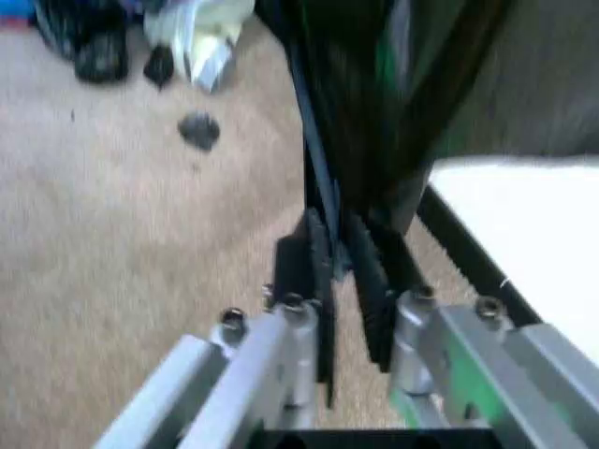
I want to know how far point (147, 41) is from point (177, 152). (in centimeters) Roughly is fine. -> Around 22 centimeters, point to point.
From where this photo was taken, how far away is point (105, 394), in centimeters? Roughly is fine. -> About 30 centimeters.
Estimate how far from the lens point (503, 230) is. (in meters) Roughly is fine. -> 0.46 meters or so.
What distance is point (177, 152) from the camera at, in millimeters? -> It's roughly 472 millimeters from the lens.
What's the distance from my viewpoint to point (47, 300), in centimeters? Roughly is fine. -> It's roughly 33 centimeters from the lens.
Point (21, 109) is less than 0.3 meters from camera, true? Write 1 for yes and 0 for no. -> 0
